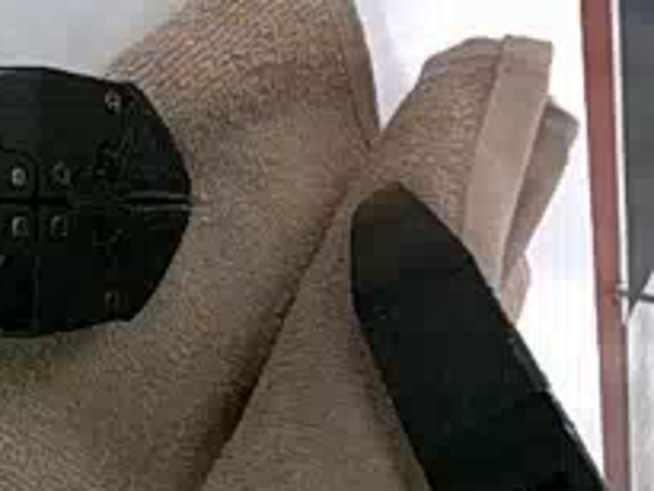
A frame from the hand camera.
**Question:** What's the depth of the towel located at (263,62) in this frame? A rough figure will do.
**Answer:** The depth is 21 cm.

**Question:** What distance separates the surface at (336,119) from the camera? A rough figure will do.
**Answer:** I'd estimate 24 cm.

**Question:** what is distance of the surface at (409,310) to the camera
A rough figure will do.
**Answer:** Somewhere near 17 cm.

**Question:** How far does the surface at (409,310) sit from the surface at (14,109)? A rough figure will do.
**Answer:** ~10 cm

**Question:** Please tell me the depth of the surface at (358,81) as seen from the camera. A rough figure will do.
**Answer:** The surface at (358,81) sits about 24 cm away.

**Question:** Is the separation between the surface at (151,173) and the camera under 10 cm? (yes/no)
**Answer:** no

